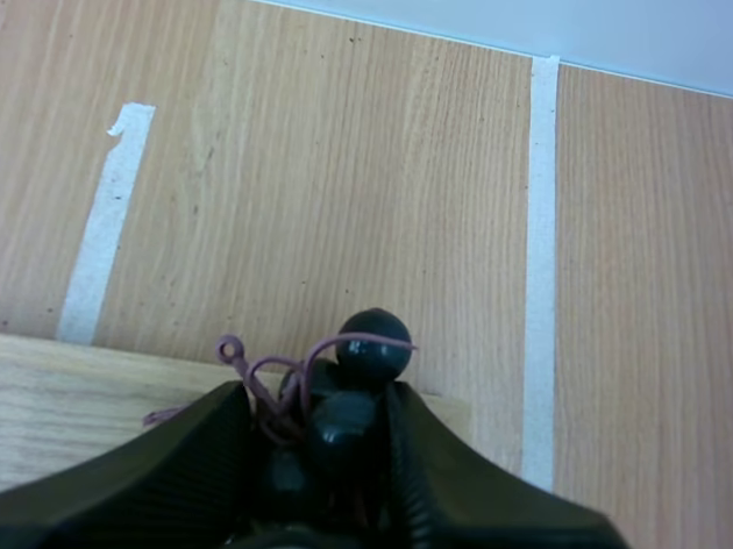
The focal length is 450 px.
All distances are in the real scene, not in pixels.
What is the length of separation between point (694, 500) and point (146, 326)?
207 mm

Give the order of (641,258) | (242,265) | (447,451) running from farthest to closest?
(641,258) > (242,265) > (447,451)

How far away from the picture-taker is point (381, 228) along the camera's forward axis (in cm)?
17.3

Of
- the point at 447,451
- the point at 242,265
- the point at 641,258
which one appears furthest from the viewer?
the point at 641,258

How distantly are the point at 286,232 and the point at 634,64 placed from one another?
6.72 inches

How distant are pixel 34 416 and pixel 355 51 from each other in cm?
17.6

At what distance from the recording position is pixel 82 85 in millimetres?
172

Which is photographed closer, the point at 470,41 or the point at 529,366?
the point at 529,366

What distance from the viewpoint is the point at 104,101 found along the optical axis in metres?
0.172

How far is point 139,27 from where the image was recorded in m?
0.180

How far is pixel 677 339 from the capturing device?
0.583 feet

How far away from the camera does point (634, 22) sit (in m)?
0.178

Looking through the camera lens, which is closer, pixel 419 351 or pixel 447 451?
pixel 447 451

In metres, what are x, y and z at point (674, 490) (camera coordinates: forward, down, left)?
(0.164, 0.080, -0.113)

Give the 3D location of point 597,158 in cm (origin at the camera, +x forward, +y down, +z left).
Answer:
(19.2, -4.9, -9.9)

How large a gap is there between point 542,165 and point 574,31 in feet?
0.186

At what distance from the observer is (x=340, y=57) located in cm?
18.8

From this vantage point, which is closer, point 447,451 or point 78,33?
point 447,451

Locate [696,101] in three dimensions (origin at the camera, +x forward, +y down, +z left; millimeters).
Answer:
(205, -79, -151)

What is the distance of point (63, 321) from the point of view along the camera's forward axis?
15.2cm

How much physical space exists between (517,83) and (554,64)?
0.069 ft

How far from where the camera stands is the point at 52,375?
140 millimetres

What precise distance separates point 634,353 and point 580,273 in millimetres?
37
